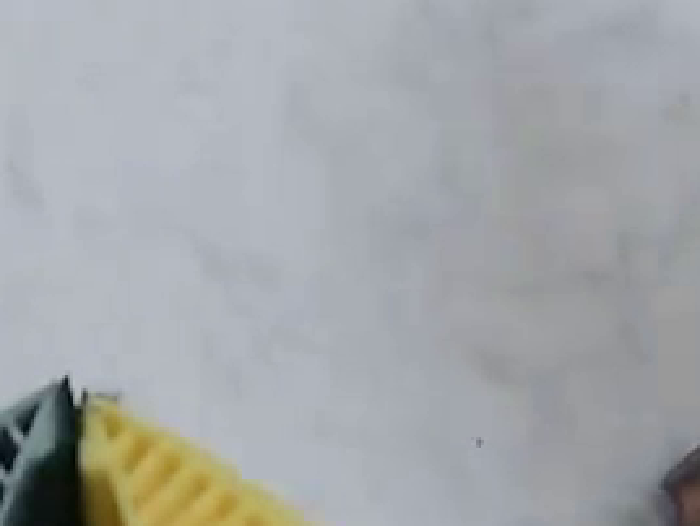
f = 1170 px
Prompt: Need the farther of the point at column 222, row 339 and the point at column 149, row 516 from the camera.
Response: the point at column 222, row 339

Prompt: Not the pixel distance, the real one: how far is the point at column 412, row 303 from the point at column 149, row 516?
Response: 130 mm

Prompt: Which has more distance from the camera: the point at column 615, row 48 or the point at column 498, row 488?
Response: the point at column 615, row 48

